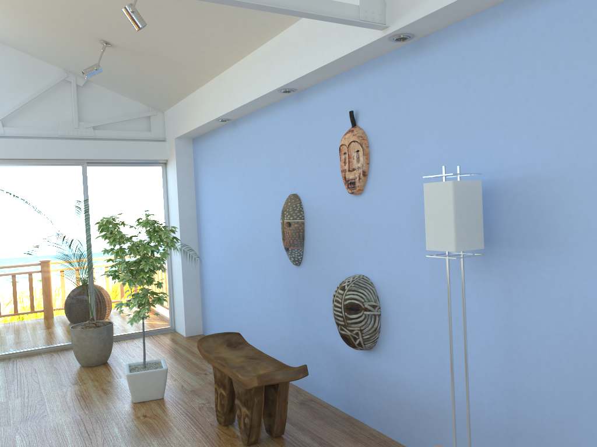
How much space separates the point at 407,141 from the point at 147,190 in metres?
3.94

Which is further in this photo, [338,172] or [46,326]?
[46,326]

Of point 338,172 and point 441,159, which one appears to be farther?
point 338,172

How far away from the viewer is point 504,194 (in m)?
2.24

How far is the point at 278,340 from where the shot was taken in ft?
13.8

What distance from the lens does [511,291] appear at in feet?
7.35

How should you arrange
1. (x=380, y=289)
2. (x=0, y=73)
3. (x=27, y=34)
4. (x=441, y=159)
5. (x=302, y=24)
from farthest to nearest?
1. (x=0, y=73)
2. (x=27, y=34)
3. (x=302, y=24)
4. (x=380, y=289)
5. (x=441, y=159)

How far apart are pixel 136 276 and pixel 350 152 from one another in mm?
1819

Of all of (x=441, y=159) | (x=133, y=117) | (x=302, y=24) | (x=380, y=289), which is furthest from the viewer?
(x=133, y=117)

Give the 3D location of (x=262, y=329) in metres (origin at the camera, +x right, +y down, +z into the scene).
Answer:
(-0.31, 0.91, 4.46)

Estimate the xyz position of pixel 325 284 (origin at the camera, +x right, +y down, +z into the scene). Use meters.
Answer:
(0.19, 0.42, 3.54)

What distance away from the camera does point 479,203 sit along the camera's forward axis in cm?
224

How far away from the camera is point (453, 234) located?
2.17 metres

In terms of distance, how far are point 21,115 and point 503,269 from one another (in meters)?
4.98

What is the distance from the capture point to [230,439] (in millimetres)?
3096

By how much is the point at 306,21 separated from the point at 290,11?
3.18 feet

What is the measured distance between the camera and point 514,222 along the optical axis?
86.9 inches

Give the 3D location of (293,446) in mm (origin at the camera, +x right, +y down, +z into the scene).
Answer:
(-28, 1282, 2965)

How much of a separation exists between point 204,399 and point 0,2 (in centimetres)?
359

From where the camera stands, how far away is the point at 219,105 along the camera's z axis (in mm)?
4490

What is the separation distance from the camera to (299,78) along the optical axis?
333cm

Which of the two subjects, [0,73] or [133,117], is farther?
[133,117]

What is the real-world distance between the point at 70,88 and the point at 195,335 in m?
2.99
